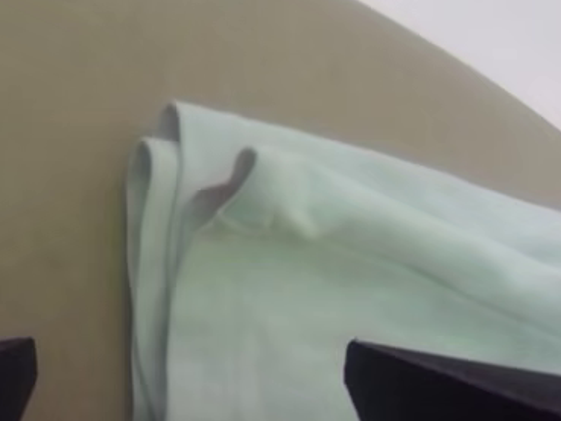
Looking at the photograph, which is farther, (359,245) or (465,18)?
(465,18)

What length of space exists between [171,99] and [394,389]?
0.496 ft

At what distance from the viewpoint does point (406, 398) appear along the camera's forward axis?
0.290 feet

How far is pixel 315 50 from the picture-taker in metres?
0.265

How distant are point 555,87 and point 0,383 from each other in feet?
2.029

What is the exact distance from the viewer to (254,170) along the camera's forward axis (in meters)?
0.184

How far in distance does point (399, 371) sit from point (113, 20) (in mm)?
181

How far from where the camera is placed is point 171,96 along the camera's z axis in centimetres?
20.5

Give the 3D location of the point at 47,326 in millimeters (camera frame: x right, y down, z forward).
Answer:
(-72, 36, 149)

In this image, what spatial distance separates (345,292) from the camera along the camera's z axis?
208 millimetres

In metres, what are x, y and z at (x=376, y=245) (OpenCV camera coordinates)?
(0.039, 0.014, 0.213)

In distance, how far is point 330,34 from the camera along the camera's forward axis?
278mm

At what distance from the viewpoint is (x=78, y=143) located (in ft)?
0.576

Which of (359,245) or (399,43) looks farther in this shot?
(399,43)

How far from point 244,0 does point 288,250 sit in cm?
13.3

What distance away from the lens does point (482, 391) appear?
7.0cm

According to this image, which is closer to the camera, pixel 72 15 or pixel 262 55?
pixel 72 15
